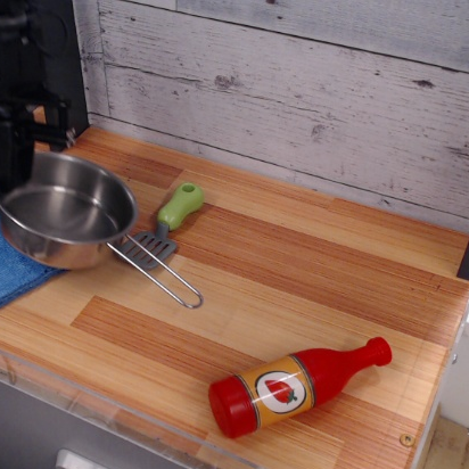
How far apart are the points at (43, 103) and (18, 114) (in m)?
0.02
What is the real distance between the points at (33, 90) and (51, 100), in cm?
2.7
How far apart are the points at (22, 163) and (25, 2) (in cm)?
10.4
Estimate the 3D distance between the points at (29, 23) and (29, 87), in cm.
4.0
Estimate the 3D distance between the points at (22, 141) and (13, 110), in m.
0.02
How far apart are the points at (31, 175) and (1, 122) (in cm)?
4.9
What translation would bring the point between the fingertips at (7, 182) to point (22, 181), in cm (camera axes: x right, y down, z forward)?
1.1, -0.1, -0.1
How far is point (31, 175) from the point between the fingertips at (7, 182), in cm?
1.7
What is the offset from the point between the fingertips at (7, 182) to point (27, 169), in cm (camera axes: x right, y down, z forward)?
1.4, -0.9, -0.1
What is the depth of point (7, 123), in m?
0.44
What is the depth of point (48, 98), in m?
0.44
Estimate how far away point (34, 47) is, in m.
0.45
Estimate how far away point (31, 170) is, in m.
0.48
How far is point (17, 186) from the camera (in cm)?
47.4
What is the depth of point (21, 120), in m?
0.44
